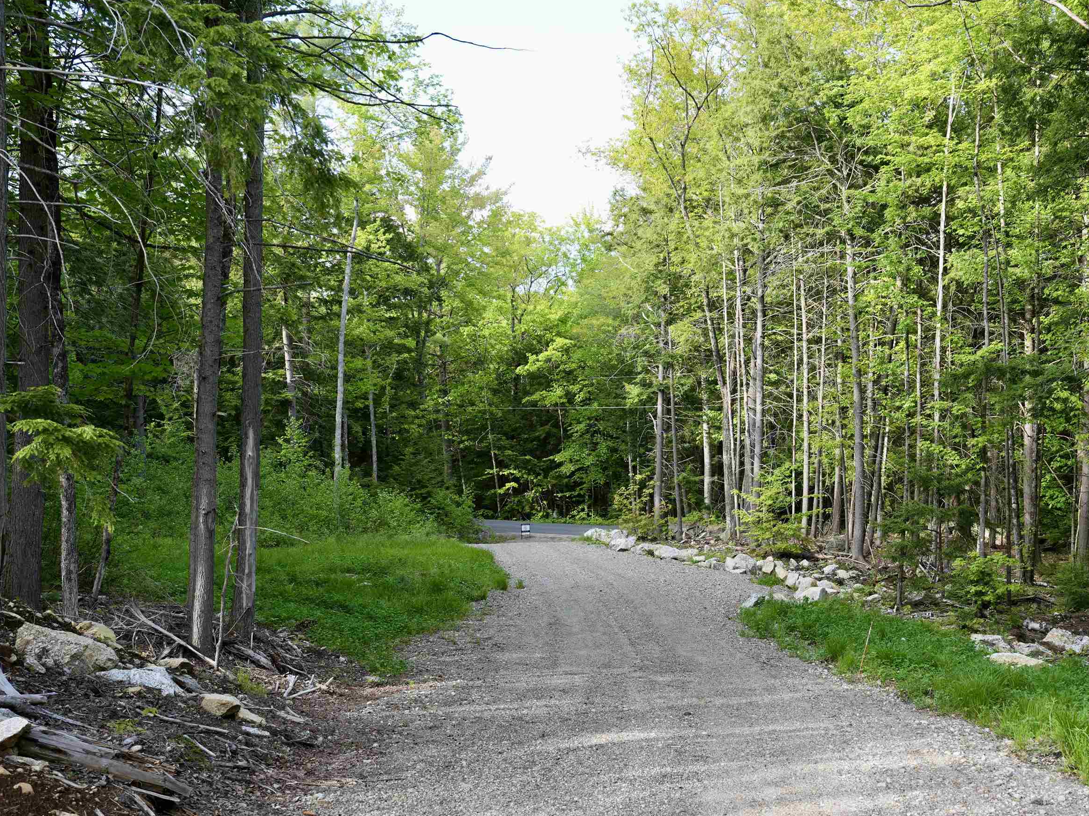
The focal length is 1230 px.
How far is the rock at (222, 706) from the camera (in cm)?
740.0
